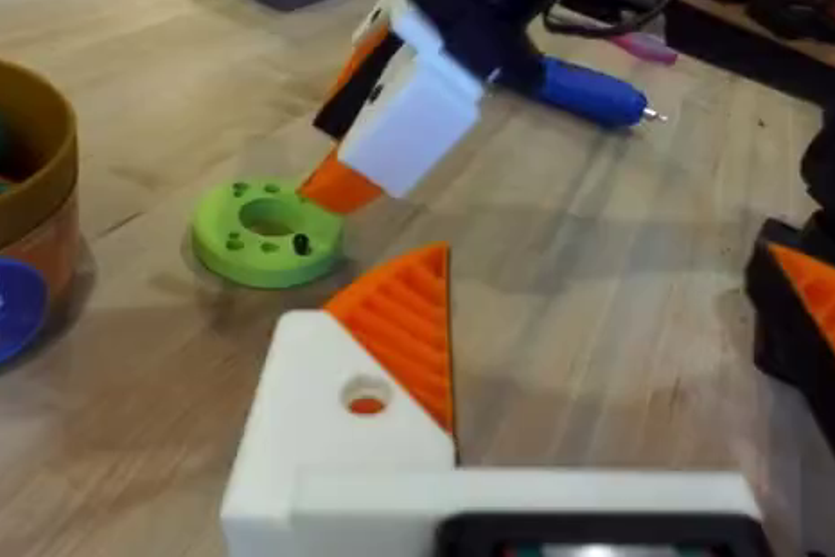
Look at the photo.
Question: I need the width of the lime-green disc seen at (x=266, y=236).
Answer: About 8.5 centimetres, judging by the image.

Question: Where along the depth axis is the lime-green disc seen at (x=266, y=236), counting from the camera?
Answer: Close to 38.2 centimetres.

